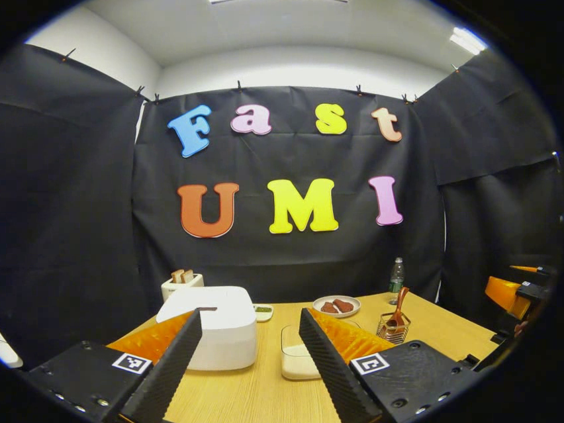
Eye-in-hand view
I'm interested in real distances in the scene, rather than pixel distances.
### Work out how far the spot at (x=185, y=113) is from the spot at (x=260, y=126).
~0.465 metres

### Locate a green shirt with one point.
I don't see the green shirt anywhere in the frame.

### Point to the rice cooker, then give the depth in m.
(x=219, y=326), 0.334 metres

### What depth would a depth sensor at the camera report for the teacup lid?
I can't spot any teacup lid.

